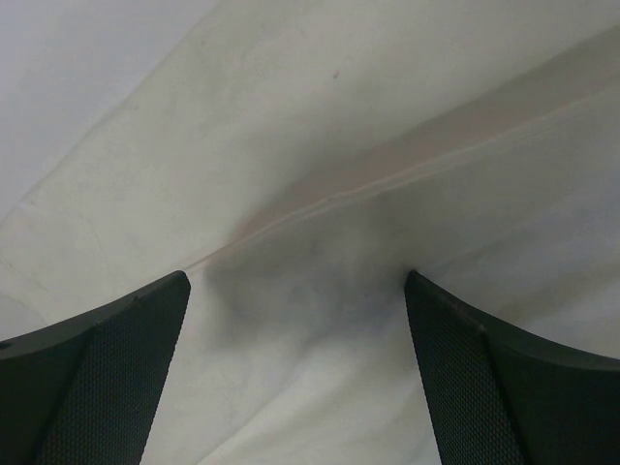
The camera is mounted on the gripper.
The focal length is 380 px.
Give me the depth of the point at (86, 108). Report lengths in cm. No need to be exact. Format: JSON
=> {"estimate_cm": 18}
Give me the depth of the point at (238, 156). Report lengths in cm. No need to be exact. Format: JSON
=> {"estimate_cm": 16}
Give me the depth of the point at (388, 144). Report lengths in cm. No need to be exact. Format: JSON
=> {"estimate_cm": 13}
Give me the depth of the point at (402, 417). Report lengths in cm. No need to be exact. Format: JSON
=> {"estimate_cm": 17}
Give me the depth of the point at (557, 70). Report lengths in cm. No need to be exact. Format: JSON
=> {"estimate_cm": 11}
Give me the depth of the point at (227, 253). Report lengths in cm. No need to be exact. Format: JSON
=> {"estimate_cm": 17}
